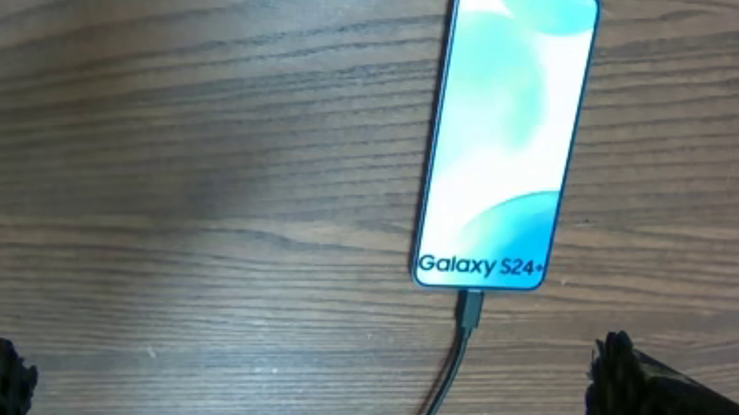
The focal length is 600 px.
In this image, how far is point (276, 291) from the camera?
0.310m

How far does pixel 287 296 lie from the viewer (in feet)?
1.024

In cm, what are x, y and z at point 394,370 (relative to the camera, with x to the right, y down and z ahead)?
(1.3, 9.0, 34.1)

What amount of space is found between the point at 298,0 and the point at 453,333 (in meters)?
0.197

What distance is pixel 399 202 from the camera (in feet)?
1.022

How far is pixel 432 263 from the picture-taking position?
1.045ft

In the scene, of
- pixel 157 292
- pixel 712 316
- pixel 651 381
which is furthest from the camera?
pixel 712 316

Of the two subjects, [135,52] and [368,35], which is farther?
[368,35]

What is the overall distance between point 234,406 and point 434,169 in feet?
0.543

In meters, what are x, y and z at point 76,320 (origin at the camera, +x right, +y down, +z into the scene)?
(-0.146, 0.056, 0.288)

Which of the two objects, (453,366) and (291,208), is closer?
(291,208)

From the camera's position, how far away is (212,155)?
281 mm

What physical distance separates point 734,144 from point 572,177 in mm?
99

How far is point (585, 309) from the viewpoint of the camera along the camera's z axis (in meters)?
0.360

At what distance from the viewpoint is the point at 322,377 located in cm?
33.1

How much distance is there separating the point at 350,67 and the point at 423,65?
37mm

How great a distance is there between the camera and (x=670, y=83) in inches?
12.97

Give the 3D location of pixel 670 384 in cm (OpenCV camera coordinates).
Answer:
(3.9, 2.3, 8.4)

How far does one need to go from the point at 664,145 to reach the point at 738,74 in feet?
0.182

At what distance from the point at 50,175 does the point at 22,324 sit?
7.7 centimetres

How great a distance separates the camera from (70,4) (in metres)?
0.246

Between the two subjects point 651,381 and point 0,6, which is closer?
point 651,381

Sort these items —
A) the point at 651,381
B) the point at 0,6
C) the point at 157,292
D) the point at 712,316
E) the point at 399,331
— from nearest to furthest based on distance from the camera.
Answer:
the point at 651,381 → the point at 0,6 → the point at 157,292 → the point at 399,331 → the point at 712,316
